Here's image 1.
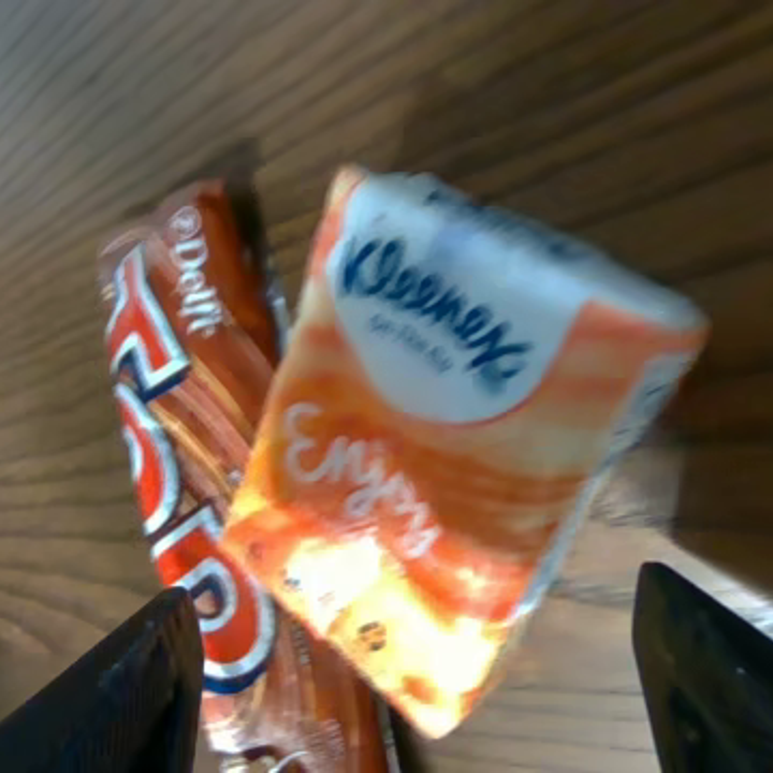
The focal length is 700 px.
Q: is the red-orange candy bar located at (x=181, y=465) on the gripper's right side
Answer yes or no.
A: no
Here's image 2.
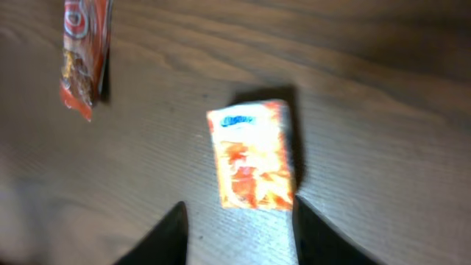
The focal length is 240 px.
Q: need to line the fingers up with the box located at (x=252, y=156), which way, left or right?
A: right
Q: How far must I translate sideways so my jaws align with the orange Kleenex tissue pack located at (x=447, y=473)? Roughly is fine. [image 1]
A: 7 mm right
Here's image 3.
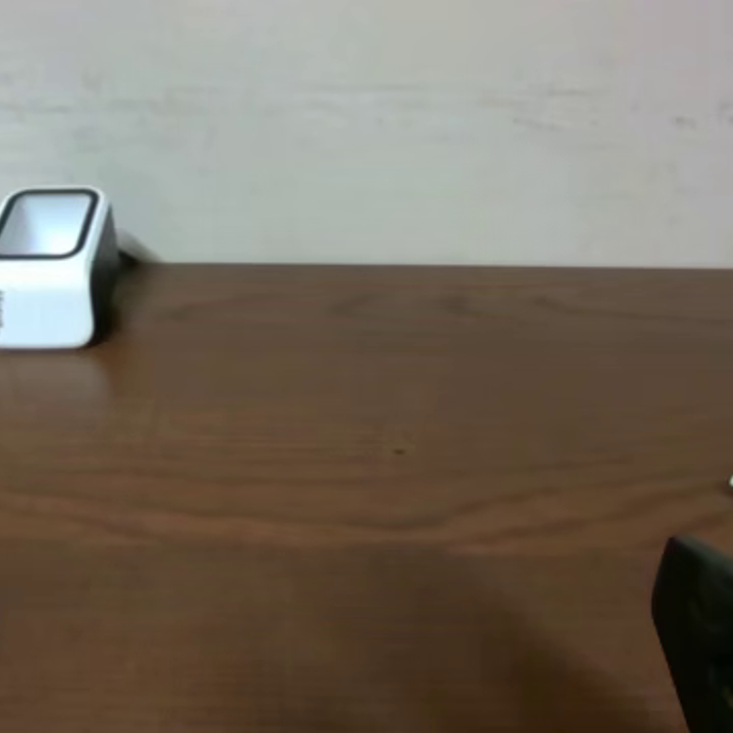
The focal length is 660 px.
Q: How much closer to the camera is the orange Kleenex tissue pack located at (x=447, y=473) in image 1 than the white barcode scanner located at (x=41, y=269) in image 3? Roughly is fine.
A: 362 mm
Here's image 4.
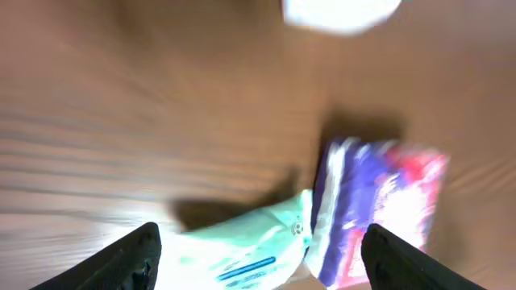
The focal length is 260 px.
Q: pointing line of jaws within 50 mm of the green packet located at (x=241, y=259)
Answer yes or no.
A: no
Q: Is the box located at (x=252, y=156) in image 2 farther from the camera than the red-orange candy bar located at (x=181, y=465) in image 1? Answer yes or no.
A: yes
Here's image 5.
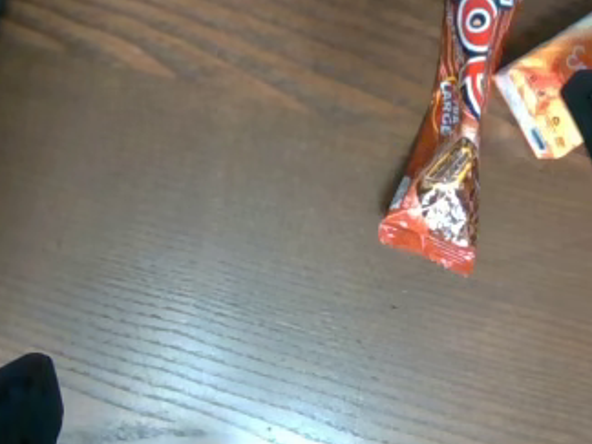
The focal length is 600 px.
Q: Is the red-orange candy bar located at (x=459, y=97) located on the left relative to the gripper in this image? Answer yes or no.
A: no
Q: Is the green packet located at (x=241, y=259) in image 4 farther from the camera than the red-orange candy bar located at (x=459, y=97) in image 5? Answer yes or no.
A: no
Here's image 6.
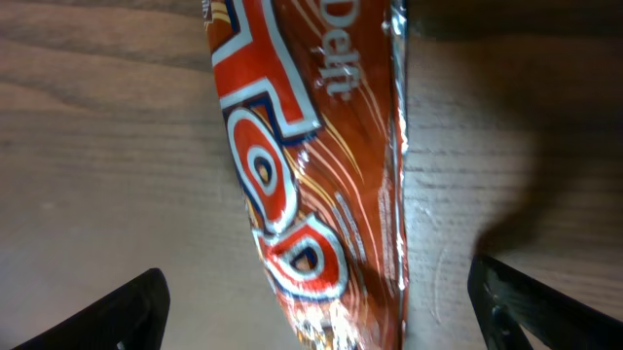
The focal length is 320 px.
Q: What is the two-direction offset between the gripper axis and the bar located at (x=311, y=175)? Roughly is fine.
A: 1 mm right and 40 mm up
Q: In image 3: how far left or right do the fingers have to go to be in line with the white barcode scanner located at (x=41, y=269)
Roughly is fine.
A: 189 mm left
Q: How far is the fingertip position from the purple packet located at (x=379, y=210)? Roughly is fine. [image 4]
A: 160 mm
